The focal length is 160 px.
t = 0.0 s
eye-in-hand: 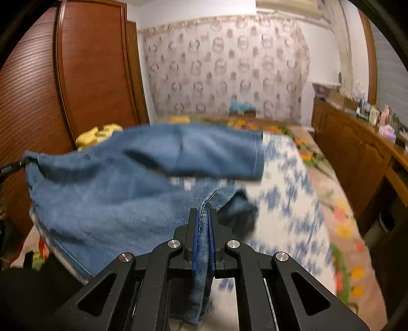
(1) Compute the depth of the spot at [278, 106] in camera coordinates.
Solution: 68.6 inches
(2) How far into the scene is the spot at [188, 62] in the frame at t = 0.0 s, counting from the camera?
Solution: 68.6 inches
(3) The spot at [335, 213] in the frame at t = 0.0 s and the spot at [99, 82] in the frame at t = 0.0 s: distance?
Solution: 61.3 inches
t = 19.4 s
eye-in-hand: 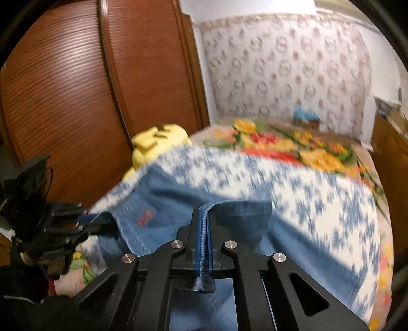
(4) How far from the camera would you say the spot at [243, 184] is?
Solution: 14.2 inches
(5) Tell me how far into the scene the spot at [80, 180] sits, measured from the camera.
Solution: 27.4 inches
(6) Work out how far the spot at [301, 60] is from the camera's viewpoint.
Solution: 48.6 inches
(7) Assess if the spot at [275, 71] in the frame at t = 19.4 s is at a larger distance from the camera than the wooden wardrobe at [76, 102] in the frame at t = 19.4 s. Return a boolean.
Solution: True
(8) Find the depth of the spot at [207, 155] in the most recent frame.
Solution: 19.2 inches
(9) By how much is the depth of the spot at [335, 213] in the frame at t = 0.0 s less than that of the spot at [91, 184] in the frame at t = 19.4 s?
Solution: 14.9 inches
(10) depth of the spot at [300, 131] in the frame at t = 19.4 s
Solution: 46.0 inches
